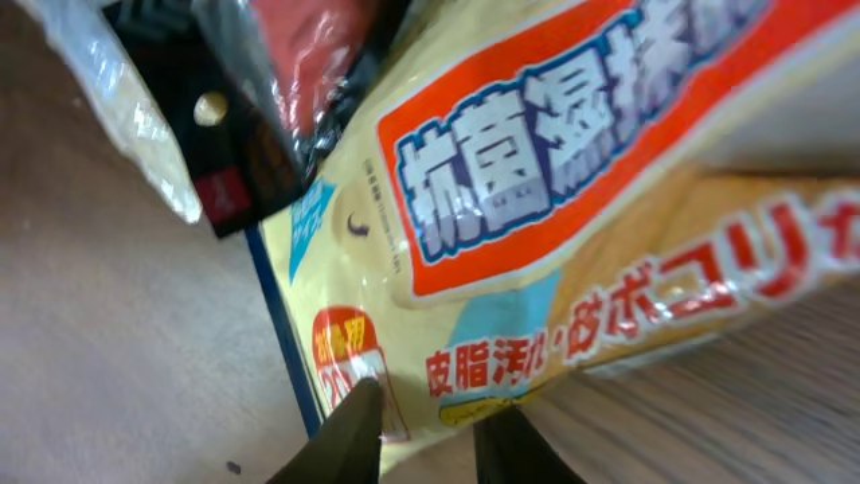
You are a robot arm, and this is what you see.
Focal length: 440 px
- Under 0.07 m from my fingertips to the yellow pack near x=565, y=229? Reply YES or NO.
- YES
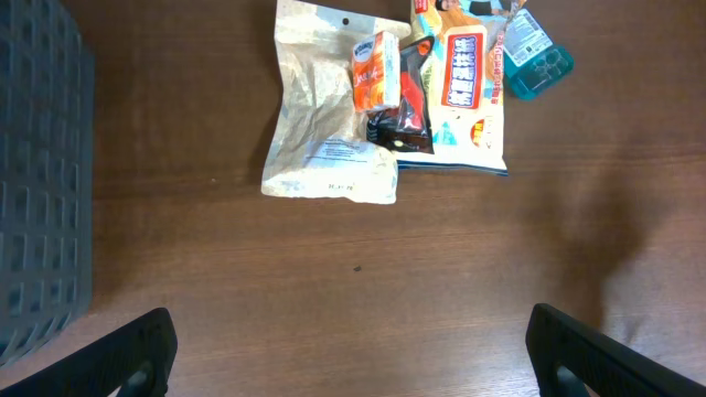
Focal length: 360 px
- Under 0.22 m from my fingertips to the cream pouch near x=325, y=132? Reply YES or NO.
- NO
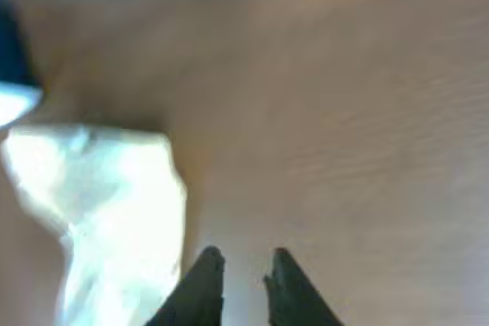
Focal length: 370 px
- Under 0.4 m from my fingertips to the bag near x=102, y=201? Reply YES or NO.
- YES
